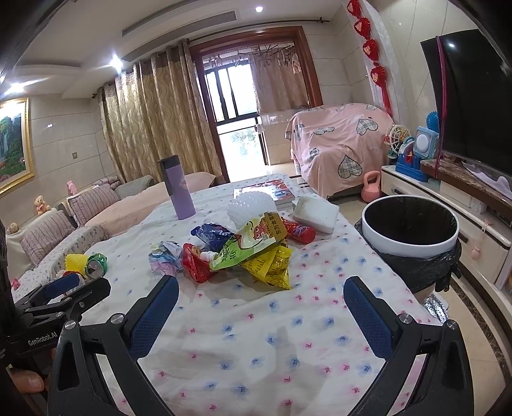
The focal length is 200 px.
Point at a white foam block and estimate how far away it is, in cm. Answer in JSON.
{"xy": [315, 212], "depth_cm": 34.3}
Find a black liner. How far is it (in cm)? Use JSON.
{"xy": [411, 230], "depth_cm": 35.2}
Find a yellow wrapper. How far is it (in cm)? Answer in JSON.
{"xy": [270, 267], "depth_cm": 24.0}
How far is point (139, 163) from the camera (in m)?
2.218
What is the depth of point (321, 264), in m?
0.280
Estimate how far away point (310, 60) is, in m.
1.767
